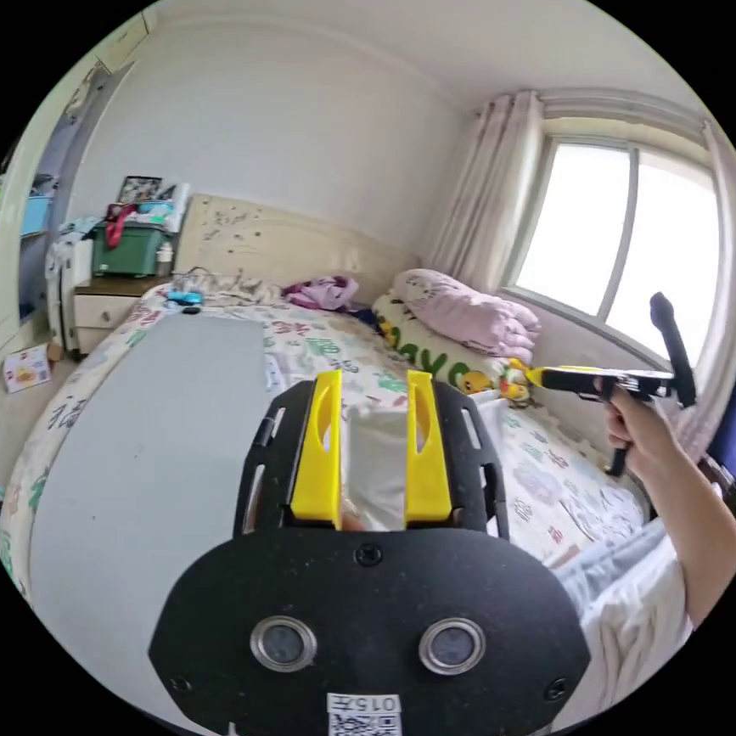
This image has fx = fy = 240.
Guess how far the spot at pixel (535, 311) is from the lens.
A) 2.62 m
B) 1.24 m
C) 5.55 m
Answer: B)
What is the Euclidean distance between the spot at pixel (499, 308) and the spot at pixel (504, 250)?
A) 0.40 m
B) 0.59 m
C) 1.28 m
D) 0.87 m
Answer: D)
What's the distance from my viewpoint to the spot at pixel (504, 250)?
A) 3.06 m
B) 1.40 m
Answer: B)
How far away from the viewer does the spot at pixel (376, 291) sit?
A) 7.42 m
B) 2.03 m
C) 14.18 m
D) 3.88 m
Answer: B)
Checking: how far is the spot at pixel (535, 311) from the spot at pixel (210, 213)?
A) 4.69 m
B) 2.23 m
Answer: B)
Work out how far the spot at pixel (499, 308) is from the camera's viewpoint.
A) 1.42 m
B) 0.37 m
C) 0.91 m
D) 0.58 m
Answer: C)
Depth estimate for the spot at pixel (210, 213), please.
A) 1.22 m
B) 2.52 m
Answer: A)
